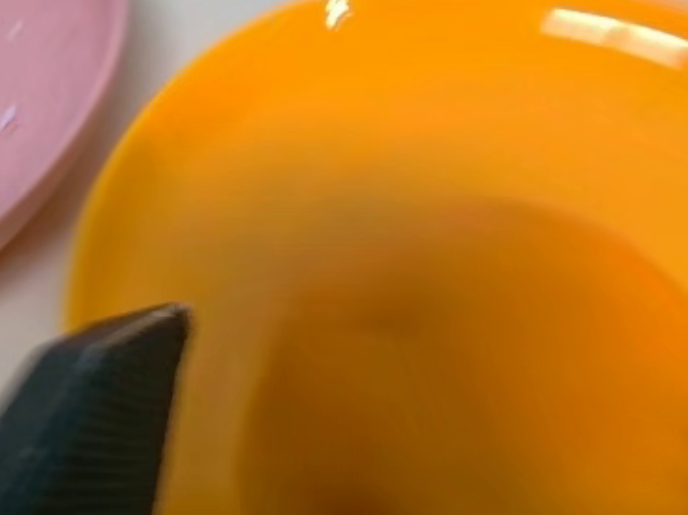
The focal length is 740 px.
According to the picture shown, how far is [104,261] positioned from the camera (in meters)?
0.142

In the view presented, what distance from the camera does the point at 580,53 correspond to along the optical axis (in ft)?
0.658

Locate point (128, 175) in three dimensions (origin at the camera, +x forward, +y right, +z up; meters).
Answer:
(0.153, -0.044, 0.017)

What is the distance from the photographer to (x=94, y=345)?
0.249 ft

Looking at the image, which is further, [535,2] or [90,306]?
[535,2]

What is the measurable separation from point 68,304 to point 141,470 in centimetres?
6.1

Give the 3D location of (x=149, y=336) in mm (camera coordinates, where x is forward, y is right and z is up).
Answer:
(86, -22, -9)

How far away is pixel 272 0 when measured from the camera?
21.6cm

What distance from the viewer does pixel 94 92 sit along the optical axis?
175mm

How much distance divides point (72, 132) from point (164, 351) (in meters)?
0.093

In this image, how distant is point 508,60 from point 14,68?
127 mm

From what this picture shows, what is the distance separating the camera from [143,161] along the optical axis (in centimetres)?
15.7

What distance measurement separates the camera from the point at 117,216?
0.485ft

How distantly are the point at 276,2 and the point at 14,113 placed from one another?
80mm

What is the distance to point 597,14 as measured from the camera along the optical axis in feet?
0.653

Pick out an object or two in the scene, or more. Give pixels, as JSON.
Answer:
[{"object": "orange fruit", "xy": [492, 437]}]

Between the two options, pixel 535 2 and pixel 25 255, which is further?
pixel 535 2
